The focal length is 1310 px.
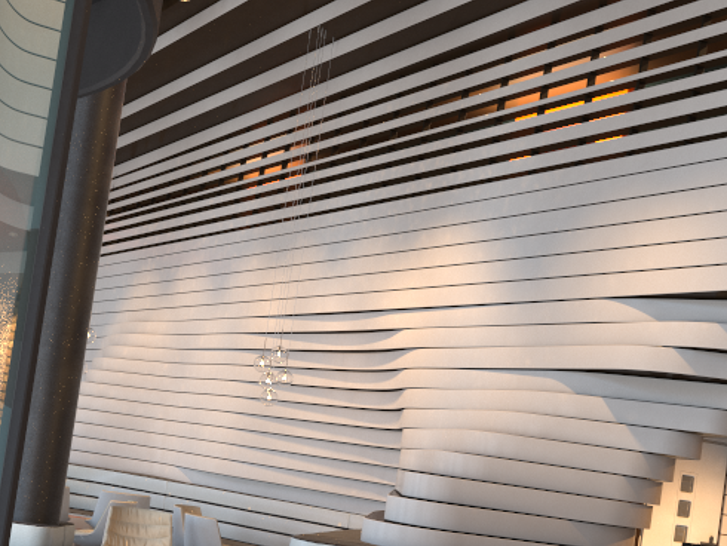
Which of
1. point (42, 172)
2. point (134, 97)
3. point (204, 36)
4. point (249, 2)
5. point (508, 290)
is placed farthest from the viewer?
point (134, 97)

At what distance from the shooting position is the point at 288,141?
48.9 feet

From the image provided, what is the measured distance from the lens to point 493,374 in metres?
10.5

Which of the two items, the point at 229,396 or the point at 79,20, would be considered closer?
the point at 79,20

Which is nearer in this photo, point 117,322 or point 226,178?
point 226,178

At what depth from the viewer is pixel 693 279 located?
8774 mm

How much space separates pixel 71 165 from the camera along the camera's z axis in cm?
933

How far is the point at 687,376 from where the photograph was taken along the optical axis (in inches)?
352

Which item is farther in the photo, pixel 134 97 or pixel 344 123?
pixel 134 97

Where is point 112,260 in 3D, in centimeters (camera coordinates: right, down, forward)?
(-366, -17, 1917)

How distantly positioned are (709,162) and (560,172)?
5.30 feet

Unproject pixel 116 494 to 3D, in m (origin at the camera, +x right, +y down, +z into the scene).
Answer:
(-2.64, 2.37, 13.83)

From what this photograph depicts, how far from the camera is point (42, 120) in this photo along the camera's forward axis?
2.56 meters

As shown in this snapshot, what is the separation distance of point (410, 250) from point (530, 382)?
2.42 meters

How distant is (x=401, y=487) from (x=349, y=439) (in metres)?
3.87

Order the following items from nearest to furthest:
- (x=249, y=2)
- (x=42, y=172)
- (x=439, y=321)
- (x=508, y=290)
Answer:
(x=42, y=172), (x=508, y=290), (x=439, y=321), (x=249, y=2)

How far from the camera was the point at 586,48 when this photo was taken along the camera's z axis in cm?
1040

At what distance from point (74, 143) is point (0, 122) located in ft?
23.2

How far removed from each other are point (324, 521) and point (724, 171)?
6.52m

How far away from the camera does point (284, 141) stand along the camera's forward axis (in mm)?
15004

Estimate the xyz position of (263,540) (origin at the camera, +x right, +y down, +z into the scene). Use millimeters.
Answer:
(-1098, 2929, 14119)

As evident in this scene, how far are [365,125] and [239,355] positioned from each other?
3.13m

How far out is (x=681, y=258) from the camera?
351 inches
